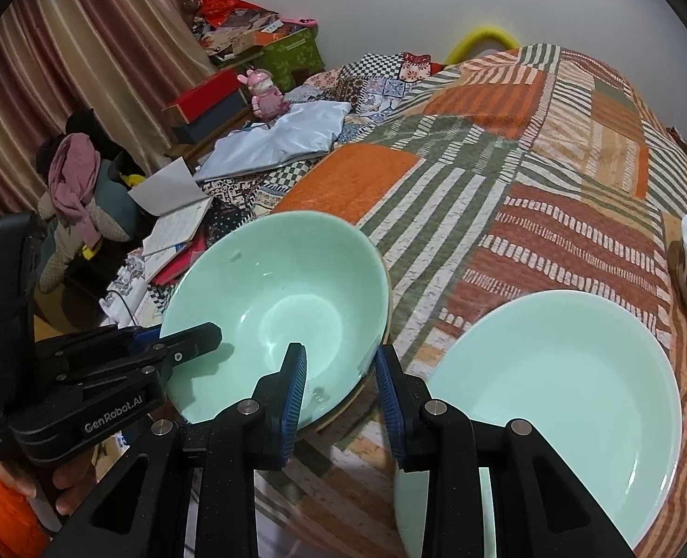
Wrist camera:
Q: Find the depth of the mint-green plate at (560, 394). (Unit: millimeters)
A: around 120 mm
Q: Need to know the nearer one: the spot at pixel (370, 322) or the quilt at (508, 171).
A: the spot at pixel (370, 322)
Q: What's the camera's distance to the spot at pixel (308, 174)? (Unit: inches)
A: around 13.2 in
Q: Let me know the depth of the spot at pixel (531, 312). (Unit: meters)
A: around 0.143 m
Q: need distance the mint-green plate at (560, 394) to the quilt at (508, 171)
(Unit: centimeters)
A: around 23.2 cm
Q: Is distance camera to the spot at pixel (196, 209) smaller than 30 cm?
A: no
